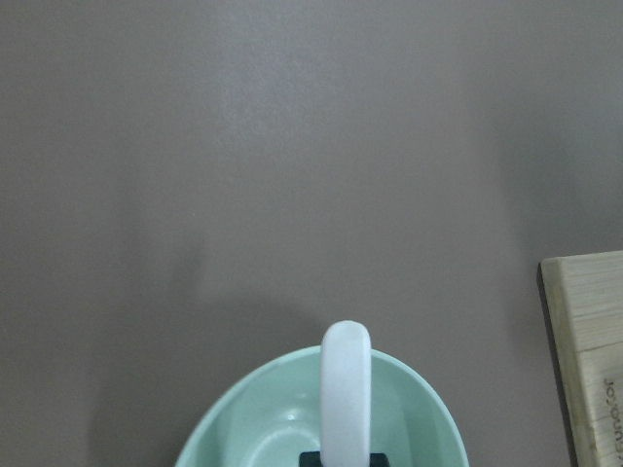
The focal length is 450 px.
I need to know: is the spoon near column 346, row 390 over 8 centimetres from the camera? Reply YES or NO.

YES.

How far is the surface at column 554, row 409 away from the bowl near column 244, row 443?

21.6 centimetres.

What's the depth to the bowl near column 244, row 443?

20.7 centimetres.

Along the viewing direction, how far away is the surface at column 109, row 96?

22.9 centimetres.

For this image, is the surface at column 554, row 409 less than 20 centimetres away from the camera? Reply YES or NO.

NO.

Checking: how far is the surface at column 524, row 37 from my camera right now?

36.0 centimetres.

